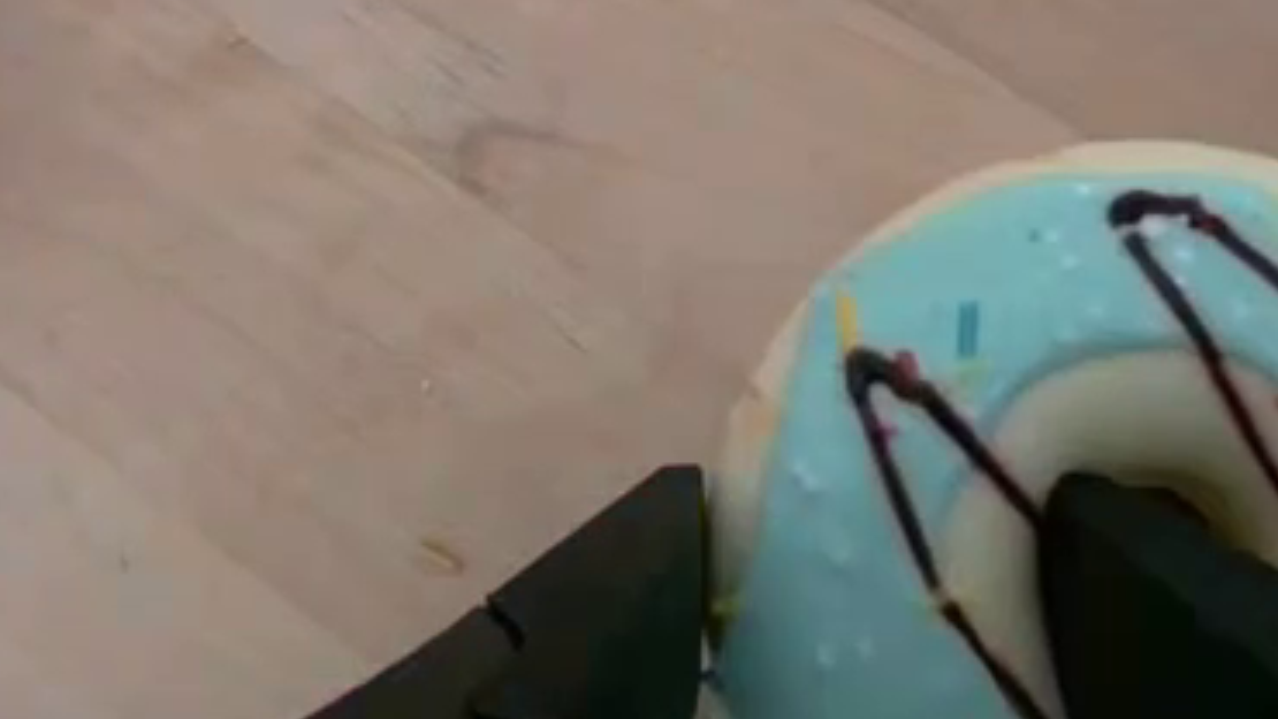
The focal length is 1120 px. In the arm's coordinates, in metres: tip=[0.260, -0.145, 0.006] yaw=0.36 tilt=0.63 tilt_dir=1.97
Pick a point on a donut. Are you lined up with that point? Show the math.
Donut: at (1155, 312)
Where the gripper would land, going straight down: (867, 506)
Gap right in the picture ≈ 0.024 m
Gap up in the picture ≈ 0.015 m
Picture right, in the arm's axes = (cos(yaw), sin(yaw)) = (cos(0.36), sin(0.36)) = (0.936, 0.352)
Picture up, in the arm's axes = (-sin(yaw), cos(yaw)) = (-0.352, 0.936)
Move = gap right × picture right + gap up × picture up = 0.024 × (0.936, 0.352) + 0.015 × (-0.352, 0.936) = (0.017, 0.022) m
New position = tip + move = (0.260, -0.145) + (0.017, 0.022) = (0.277, -0.123) m
Length of the move = √(0.017² + 0.022²) = 0.028 m
Lined up (within 0.02 m)? 0.028 ≥ 0.02, so no
